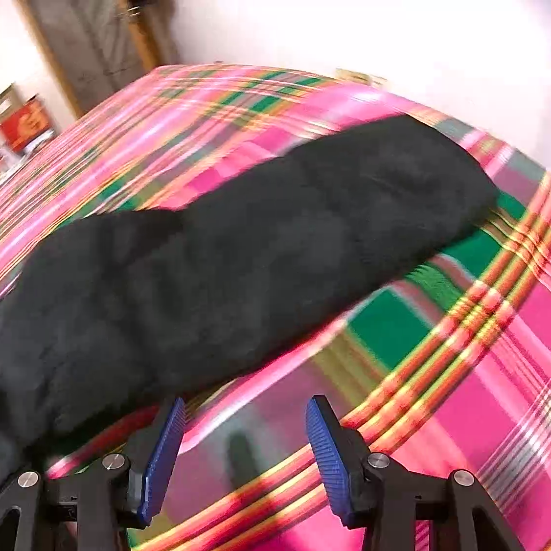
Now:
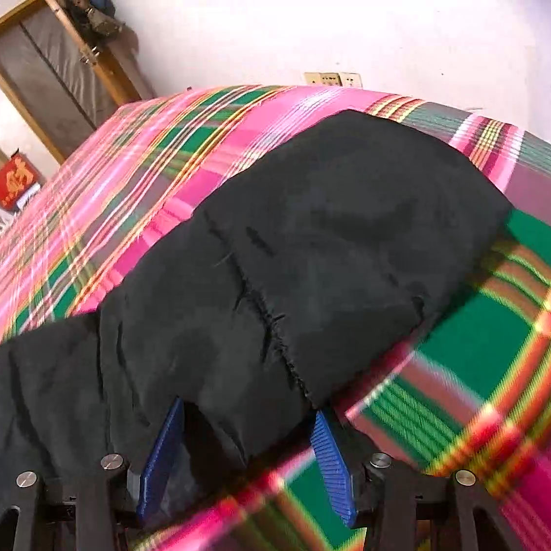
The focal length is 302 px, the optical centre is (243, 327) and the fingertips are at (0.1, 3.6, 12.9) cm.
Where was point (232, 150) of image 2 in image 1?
[301, 118]
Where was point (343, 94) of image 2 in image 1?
[387, 97]
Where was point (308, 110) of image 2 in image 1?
[363, 103]
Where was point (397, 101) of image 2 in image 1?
[431, 112]
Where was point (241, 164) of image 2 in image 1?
[312, 129]
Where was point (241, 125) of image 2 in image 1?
[304, 100]
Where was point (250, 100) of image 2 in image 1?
[310, 83]
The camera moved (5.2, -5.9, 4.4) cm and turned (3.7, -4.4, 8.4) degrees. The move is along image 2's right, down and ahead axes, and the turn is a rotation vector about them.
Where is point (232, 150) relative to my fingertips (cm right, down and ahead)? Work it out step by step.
In image 1: (301, 118)
Lens distortion: too large to triangulate
Depth by eye: about 19.8 cm
Right of the camera: about -0.8 cm
Down from the camera: about -13.3 cm
Offset = (right, down, depth) - fingertips = (-0.8, -13.3, 19.8) - (0.1, 3.6, 12.9) = (-0.9, -16.9, 6.9) cm
Would the fingertips close on that exact spot? no
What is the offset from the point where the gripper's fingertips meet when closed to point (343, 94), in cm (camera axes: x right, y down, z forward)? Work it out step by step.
In image 1: (387, 97)
Lens distortion: too large to triangulate
Depth by eye: about 16.1 cm
Right of the camera: about 7.3 cm
Down from the camera: about -17.0 cm
Offset = (right, down, depth) - fingertips = (7.3, -17.0, 16.1) - (0.1, 3.6, 12.9) = (7.2, -20.6, 3.2) cm
Would the fingertips close on that exact spot? no
